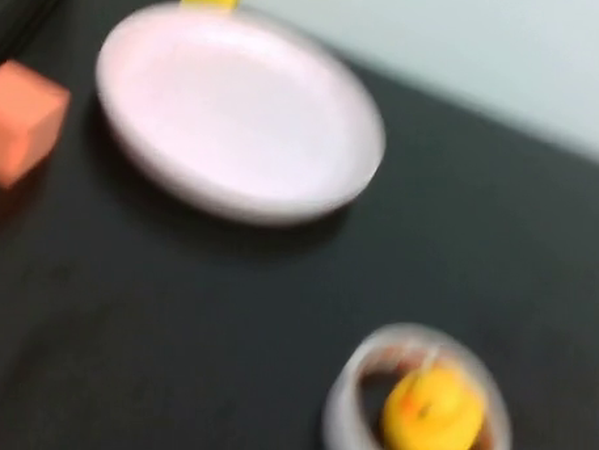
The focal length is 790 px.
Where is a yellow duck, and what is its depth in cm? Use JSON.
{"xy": [426, 404], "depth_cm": 40.3}
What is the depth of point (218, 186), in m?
0.470
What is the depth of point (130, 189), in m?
0.456
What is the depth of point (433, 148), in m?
0.641
